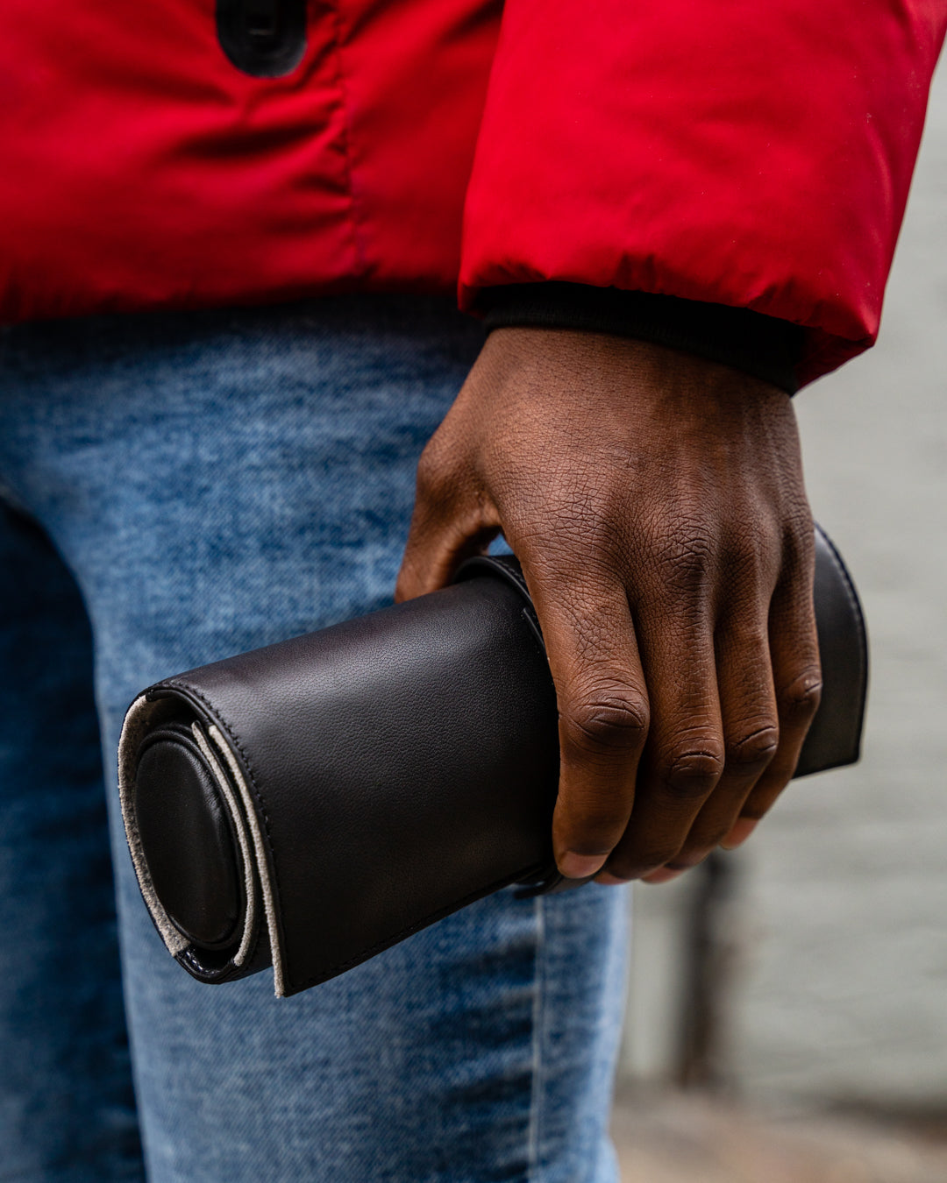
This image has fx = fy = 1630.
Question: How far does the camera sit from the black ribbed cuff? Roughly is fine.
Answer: That's 46 cm.

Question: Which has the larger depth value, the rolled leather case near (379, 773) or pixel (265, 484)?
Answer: Pixel (265, 484), I'd say.

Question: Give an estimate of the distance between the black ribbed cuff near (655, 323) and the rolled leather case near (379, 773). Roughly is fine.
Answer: That's roughly 15 cm.

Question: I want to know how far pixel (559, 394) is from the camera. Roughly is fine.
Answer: It's about 46 cm away.

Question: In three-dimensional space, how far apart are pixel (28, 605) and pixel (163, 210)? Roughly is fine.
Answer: About 19 cm, straight-line.

